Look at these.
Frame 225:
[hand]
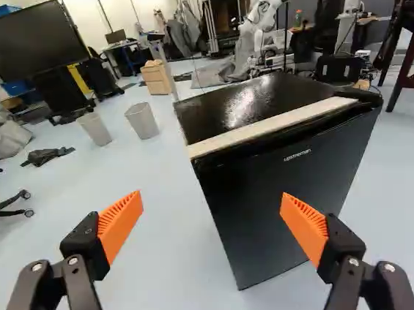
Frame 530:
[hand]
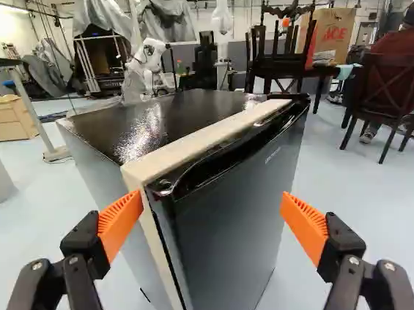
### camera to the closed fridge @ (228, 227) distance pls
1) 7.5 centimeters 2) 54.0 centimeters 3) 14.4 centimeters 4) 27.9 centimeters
4) 27.9 centimeters

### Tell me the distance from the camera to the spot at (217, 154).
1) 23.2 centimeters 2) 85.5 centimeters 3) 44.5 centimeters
1) 23.2 centimeters

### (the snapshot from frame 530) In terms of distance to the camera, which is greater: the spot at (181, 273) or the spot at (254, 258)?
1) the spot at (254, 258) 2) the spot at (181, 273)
1) the spot at (254, 258)

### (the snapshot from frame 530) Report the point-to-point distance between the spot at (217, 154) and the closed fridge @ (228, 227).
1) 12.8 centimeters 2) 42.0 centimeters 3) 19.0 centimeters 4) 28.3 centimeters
1) 12.8 centimeters

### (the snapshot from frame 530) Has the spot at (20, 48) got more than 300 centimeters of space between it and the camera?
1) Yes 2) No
1) Yes

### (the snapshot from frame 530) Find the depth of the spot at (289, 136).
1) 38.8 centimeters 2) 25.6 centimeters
1) 38.8 centimeters

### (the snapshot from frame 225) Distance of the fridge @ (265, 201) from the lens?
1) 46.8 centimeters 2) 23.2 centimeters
1) 46.8 centimeters

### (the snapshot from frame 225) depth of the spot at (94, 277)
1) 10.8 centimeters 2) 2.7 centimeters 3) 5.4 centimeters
1) 10.8 centimeters

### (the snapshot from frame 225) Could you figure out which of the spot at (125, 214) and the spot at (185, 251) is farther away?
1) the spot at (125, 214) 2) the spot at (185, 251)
2) the spot at (185, 251)

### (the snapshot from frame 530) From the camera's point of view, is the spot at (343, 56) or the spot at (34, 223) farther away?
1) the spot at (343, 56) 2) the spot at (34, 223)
1) the spot at (343, 56)

